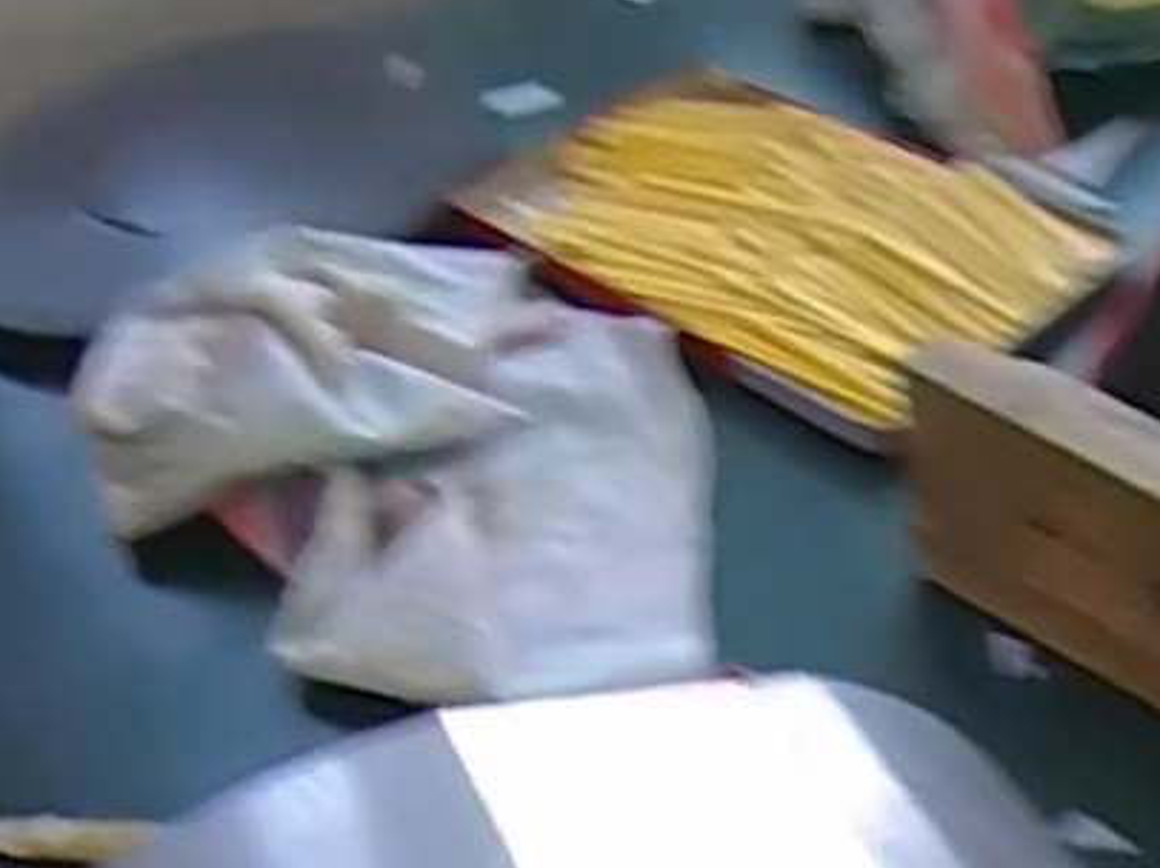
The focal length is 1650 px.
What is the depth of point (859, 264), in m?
0.518
